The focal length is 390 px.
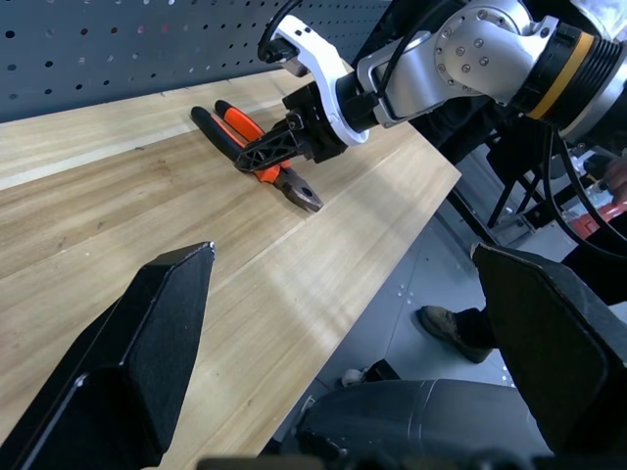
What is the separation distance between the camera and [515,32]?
24.4 centimetres

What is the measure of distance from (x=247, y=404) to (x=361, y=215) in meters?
0.248

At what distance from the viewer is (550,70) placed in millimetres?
244

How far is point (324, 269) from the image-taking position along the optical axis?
36.1 centimetres

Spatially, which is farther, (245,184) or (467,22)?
(245,184)

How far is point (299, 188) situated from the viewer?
38.1 cm

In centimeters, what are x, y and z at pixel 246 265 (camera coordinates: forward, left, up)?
(31.9, 5.4, -2.5)

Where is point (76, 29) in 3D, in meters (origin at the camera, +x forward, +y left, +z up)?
(0.277, 0.170, 0.150)

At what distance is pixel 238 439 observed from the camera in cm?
23.9

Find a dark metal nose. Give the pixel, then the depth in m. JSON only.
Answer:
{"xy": [305, 198], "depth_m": 0.381}

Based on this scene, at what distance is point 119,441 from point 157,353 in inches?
0.58

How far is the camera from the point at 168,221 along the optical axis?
12.02 inches

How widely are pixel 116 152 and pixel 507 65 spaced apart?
301 millimetres

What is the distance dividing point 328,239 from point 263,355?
14.7 cm

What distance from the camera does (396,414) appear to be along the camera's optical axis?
1.360 ft

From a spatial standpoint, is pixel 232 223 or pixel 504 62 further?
pixel 232 223

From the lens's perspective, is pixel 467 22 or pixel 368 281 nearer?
pixel 467 22

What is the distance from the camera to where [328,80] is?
307mm
